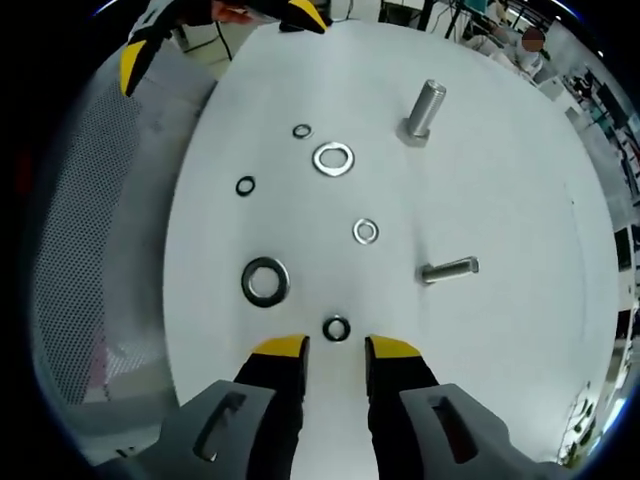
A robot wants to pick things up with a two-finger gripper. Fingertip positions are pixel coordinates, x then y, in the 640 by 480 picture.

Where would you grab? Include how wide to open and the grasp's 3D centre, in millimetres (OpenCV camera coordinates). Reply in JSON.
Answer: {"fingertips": [[403, 100], [445, 122]], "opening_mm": 41, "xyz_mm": [83, -115, 143]}

